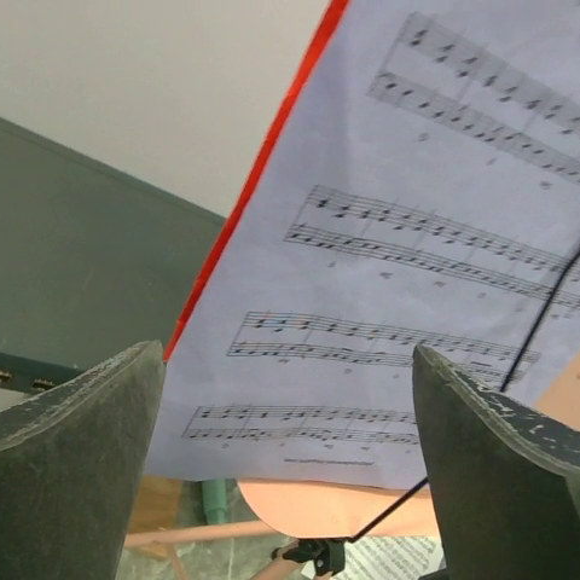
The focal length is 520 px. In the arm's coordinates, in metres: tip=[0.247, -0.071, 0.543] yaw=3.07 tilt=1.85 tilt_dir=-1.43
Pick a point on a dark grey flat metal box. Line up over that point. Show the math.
Dark grey flat metal box: at (25, 278)
Going straight down, the gripper lands: below the image
Offset right in the image ≈ -0.111 m
Offset up in the image ≈ 0.230 m
Image right, in the arm's axes = (cos(yaw), sin(yaw)) = (cos(3.07), sin(3.07)) = (-0.997, 0.072)
Image up, in the arm's axes = (-sin(yaw), cos(yaw)) = (-0.072, -0.997)
Move = offset right * image right + offset up * image up = -0.111 * (-0.997, 0.072) + 0.230 * (-0.072, -0.997) = (0.094, -0.237) m
Goal = tip + move = (0.247, -0.071) + (0.094, -0.237) = (0.341, -0.308) m
Distance to move = sqrt(0.094^2 + (-0.237)^2) = 0.255 m
Lined up before moving (within 0.02 m)? 0.255 >= 0.02, so no
